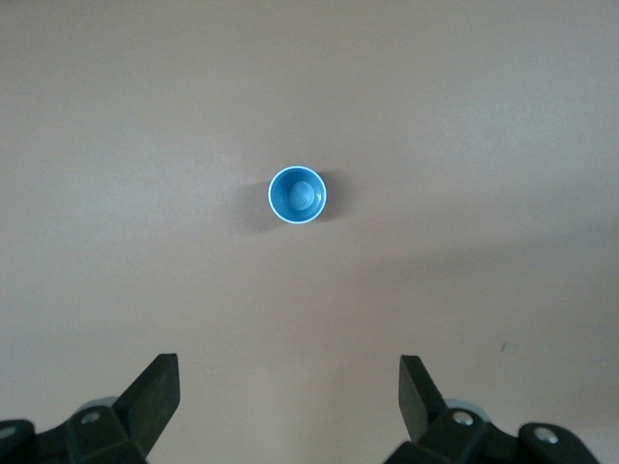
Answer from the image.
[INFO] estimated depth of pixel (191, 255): 24 in
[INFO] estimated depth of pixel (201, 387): 25 in
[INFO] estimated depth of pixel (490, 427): 4 in
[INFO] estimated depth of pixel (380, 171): 24 in
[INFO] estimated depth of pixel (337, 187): 24 in
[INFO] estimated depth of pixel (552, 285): 25 in
